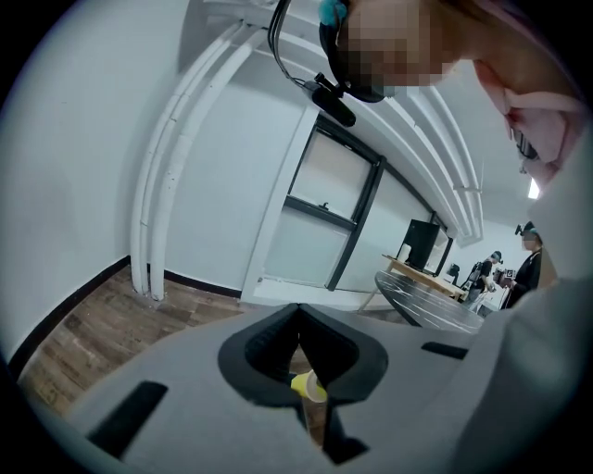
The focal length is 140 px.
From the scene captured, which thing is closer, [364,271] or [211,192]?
[211,192]

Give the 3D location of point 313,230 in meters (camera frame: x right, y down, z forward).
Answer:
(0.179, -0.042, 1.395)

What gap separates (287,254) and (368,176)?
4.062 ft

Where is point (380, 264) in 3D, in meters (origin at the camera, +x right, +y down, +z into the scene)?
(1.194, 0.414, 1.784)

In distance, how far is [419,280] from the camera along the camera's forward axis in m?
0.92

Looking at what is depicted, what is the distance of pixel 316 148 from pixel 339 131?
1.002 ft

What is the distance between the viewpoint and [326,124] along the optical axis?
1.10 metres

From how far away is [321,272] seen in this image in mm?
1566

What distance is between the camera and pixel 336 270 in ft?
5.14

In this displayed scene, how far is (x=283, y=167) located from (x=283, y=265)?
940 mm

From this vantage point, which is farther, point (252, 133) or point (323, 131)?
point (323, 131)

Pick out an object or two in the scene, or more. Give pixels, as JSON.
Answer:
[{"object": "cup", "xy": [309, 386]}]

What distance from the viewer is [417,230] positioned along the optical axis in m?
1.20

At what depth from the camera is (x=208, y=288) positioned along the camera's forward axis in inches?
37.61

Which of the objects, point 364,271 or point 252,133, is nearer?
point 252,133

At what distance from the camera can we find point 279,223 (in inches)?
50.71

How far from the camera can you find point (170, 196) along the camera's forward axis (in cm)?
56.0

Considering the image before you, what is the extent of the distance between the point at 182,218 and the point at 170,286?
533mm
